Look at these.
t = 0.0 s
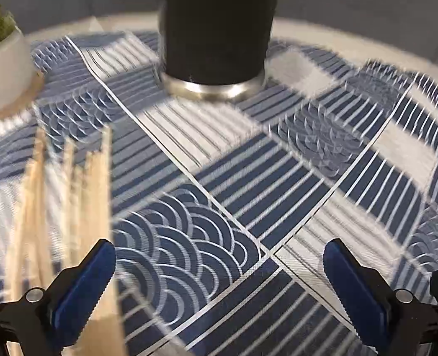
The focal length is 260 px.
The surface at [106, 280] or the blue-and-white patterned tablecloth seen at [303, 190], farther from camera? The blue-and-white patterned tablecloth seen at [303, 190]
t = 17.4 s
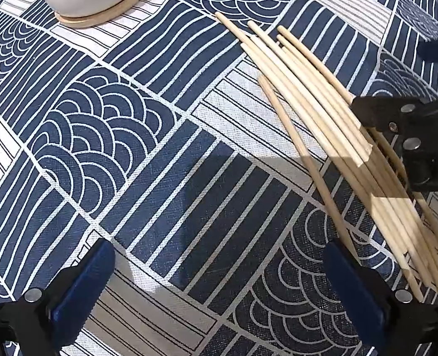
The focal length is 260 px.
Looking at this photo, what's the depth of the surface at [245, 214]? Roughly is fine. Approximately 0.12 meters
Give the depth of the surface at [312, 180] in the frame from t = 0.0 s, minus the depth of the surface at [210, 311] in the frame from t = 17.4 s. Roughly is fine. 0.08 meters
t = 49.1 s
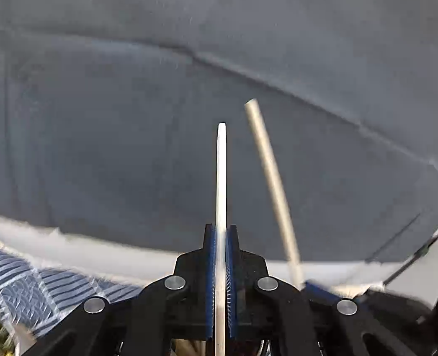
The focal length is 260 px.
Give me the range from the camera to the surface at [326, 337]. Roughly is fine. Approximately 0.06 meters
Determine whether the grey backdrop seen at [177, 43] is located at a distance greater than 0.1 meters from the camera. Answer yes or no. Yes
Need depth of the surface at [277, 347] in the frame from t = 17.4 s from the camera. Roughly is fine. Approximately 0.11 meters
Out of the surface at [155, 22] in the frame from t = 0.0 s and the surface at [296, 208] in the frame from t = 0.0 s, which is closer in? The surface at [296, 208] in the frame from t = 0.0 s
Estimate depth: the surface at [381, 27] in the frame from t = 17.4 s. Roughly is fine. Approximately 0.17 meters
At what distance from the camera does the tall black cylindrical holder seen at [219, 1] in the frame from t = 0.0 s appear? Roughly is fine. Approximately 0.16 meters
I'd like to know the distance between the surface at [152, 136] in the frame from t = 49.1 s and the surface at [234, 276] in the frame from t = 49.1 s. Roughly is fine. Approximately 0.20 meters
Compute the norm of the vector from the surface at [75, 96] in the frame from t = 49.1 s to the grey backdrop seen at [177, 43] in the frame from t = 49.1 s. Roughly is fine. Approximately 0.11 meters
